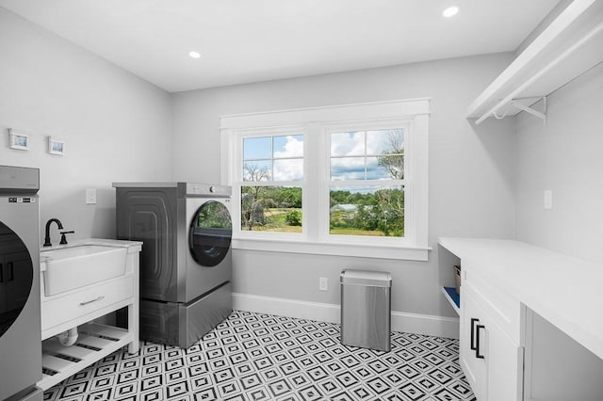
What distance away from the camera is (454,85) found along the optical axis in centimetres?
239

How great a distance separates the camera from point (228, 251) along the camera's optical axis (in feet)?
9.18

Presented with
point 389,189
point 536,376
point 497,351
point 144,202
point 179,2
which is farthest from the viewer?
point 389,189

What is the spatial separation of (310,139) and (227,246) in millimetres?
1364

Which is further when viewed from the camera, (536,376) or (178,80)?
(178,80)

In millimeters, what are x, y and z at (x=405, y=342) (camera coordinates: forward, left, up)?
(2342, -893, -1216)

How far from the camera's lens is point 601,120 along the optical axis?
140cm

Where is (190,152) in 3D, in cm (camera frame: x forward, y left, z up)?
(317, 129, 55)

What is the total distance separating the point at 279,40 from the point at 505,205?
90.5 inches

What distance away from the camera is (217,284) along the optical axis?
262 cm

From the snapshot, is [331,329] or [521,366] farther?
[331,329]

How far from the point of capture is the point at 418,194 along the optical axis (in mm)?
2480

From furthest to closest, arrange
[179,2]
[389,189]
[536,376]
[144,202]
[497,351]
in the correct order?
[389,189], [144,202], [179,2], [497,351], [536,376]

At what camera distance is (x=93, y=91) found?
2346mm

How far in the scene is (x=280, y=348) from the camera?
2229mm

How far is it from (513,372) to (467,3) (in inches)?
81.0

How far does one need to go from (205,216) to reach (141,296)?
0.84 metres

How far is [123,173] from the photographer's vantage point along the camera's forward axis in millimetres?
2658

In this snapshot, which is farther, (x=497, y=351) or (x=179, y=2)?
(x=179, y=2)

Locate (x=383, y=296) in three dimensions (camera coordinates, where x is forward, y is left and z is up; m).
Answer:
(2.22, -0.67, -0.78)

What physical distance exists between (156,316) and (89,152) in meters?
1.50

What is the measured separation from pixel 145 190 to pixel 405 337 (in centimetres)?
257

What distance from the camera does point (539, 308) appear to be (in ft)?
3.10
